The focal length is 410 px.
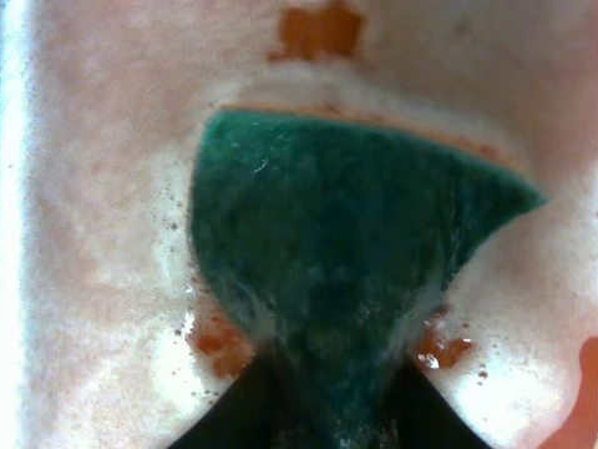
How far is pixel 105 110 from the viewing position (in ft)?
0.32

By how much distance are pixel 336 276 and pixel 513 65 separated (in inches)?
2.50

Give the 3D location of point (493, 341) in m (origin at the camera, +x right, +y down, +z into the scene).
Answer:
(0.050, 0.030, 0.099)

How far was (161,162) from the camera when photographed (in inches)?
3.85

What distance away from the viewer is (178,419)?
110 millimetres

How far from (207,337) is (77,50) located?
7.3cm

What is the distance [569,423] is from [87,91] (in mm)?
146

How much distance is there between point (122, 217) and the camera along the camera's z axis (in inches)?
3.97

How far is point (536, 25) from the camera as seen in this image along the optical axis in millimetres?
85

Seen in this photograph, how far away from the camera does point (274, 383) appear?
0.274ft

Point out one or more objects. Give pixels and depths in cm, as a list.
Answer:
- rectangular tray (95,162): 9.9 cm
- green sponge (343,255): 7.1 cm

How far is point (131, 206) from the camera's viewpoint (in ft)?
0.33

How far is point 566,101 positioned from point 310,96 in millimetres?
59

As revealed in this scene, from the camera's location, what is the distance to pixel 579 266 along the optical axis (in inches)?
3.69

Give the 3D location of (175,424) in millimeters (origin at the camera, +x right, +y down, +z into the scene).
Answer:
(-33, 54, 111)
